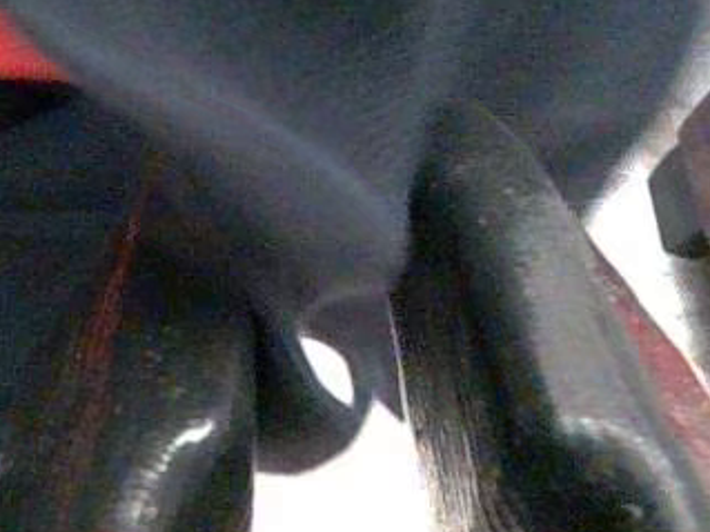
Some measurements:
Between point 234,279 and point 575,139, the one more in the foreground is point 234,279.
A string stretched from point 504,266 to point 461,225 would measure 5mm.
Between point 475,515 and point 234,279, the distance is 23mm.
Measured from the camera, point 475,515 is 63mm away.
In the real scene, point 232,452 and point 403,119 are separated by 28mm, point to point.
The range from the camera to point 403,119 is 70mm.
